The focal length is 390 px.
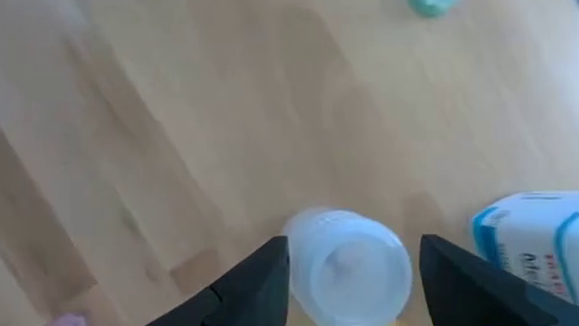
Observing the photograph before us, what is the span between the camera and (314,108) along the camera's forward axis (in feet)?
0.54

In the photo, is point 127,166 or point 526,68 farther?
point 127,166

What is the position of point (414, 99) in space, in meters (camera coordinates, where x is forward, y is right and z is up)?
(0.170, 0.055, 0.028)

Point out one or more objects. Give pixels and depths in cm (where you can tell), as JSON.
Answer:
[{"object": "white-capped bottle", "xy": [345, 269]}, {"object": "blue label", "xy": [539, 246], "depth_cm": 12.2}]

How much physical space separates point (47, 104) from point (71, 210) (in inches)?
3.07

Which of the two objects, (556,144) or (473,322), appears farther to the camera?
(556,144)

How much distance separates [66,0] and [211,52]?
20.6 cm

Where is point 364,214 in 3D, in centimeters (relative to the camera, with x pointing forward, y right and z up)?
(16.3, 3.2, -2.2)

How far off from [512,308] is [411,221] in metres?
0.11

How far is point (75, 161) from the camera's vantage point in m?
0.29

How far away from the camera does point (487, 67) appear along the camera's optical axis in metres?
0.17

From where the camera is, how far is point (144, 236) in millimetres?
296

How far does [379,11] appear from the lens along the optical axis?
0.17 m

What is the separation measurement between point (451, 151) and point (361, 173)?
0.04m

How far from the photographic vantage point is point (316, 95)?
6.53 inches

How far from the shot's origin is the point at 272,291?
81 millimetres

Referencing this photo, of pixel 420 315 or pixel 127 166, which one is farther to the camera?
pixel 127 166

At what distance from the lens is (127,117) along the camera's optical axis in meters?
0.30
